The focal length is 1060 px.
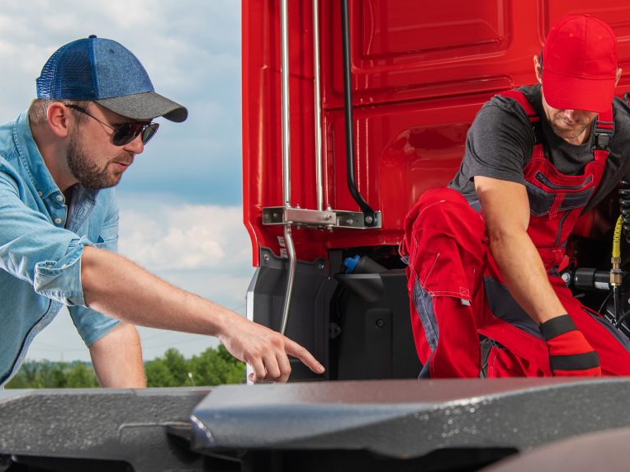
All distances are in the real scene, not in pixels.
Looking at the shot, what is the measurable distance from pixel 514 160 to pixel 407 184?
1.59 feet

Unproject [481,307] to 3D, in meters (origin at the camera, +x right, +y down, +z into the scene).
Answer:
(0.51, 0.22, 3.20)

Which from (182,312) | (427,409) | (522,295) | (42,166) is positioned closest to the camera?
(427,409)

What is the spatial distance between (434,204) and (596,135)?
0.51 meters

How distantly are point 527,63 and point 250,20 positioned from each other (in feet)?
2.75

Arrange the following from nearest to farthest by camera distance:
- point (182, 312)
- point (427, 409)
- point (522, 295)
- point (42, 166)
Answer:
point (427, 409) < point (182, 312) < point (42, 166) < point (522, 295)

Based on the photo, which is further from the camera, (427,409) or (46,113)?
(46,113)

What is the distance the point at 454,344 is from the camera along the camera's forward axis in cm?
299

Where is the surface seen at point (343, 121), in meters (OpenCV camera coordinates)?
(0.09, -0.36, 3.38)

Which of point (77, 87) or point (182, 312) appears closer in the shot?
point (182, 312)

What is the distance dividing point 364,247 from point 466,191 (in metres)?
0.46

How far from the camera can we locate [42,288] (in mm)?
1992

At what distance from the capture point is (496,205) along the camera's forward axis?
9.47ft

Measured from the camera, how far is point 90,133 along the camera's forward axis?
242 cm

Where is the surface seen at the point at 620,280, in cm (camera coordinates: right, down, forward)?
(90, 13, 303)

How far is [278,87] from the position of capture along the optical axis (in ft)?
10.8

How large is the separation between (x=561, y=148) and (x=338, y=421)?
2387mm

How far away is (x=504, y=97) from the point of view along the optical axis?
2.93 metres

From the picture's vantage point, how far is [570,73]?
2657 mm

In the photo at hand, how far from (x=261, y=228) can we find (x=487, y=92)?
0.79 meters

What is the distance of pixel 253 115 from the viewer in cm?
323

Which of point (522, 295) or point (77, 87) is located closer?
point (77, 87)

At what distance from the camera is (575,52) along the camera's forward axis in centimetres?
264
